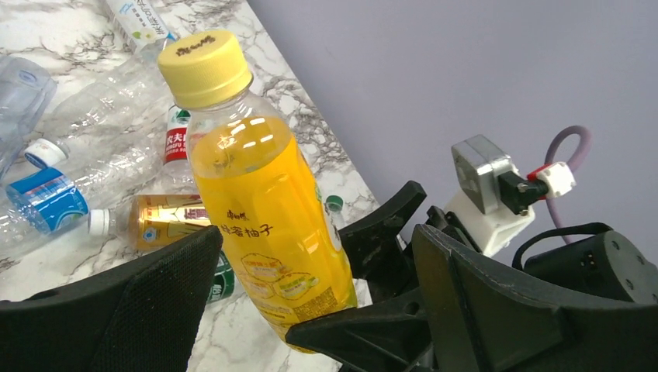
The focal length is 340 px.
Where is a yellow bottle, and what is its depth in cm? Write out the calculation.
Pixel: (261, 198)
Endpoints: (203, 202), (303, 158)
Apparent span = √((303 - 203)² + (202 - 158)²) = 109 px
True span ≈ 5.4 cm
Depth = focal length · true span / apparent span = 340 · 5.4 / 109 = 16.8 cm
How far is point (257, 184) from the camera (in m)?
0.156
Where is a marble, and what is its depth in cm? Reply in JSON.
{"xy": [56, 31], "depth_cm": 45.1}
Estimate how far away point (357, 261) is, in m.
0.288
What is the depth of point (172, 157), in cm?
43.9
